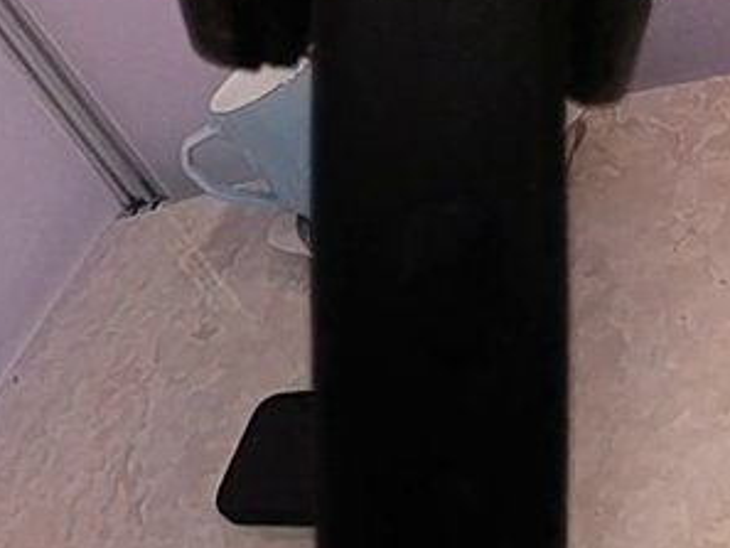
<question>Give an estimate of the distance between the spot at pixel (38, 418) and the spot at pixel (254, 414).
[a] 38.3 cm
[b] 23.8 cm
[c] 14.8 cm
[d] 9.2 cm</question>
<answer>[b] 23.8 cm</answer>
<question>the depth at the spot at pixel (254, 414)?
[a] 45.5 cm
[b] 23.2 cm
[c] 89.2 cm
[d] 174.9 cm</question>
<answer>[a] 45.5 cm</answer>
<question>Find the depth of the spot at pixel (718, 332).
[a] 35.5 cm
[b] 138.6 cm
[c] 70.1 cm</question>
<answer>[a] 35.5 cm</answer>
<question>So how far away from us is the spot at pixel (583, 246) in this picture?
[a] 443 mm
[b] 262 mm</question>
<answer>[a] 443 mm</answer>
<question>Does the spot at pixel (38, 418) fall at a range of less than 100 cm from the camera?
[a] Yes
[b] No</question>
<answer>[a] Yes</answer>
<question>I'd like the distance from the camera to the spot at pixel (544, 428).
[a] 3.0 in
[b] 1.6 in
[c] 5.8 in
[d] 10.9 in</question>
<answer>[b] 1.6 in</answer>
